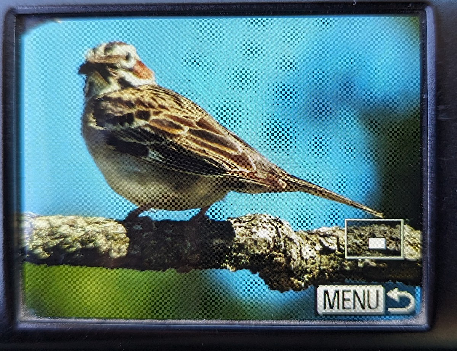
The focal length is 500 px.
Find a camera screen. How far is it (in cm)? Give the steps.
Pixel: (223, 169)
Endpoints: (18, 166), (424, 173)
Apparent size = √((424 - 18)² + (173 - 166)²) = 406 px
Actual size ≈ 6.1 cm
Distance = focal length · actual size / apparent size = 500 · 6.1 / 406 = 7.5 cm
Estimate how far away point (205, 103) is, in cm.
7.4
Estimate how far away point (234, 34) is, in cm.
7.4
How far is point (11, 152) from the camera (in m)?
0.07
